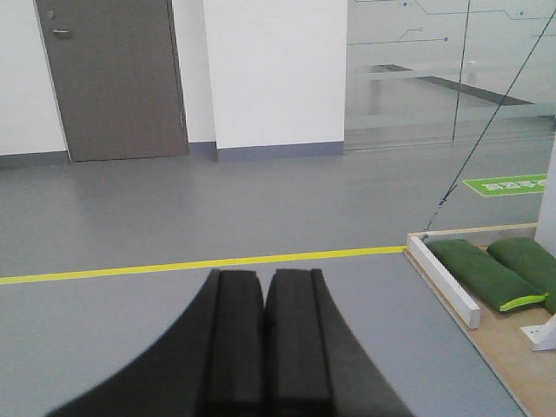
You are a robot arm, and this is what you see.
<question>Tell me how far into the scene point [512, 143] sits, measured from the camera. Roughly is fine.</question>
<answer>That's 3.2 meters.</answer>
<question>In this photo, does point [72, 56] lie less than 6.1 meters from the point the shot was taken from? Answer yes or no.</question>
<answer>Yes.</answer>
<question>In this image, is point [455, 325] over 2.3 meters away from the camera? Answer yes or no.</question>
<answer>No.</answer>
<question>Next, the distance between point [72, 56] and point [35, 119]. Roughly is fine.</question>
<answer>approx 0.6 meters</answer>
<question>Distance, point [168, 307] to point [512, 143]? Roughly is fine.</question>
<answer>That's roughly 2.9 meters.</answer>
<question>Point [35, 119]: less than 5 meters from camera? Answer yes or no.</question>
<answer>Yes.</answer>
